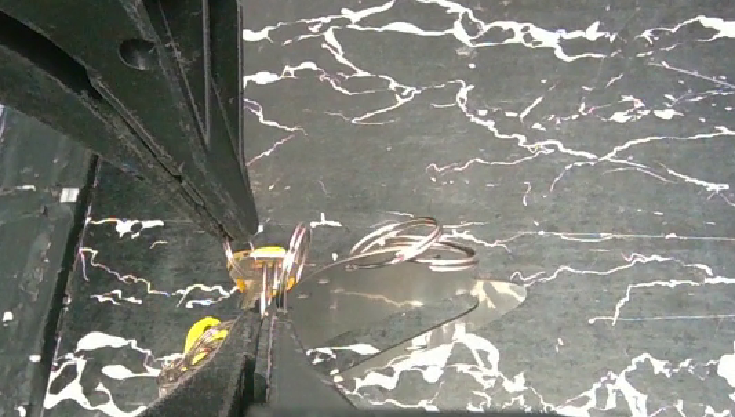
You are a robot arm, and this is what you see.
In the real scene, the spot at pixel [623, 112] and the spot at pixel [429, 352] are separated by 166 millimeters, point to point.
Along the camera's viewing axis, the spot at pixel [590, 354] is 277 millimeters out.
The estimated depth of the spot at pixel [429, 352] from the camera is 278 millimeters.
From the lens, the spot at pixel [629, 247] is about 300 millimeters away.
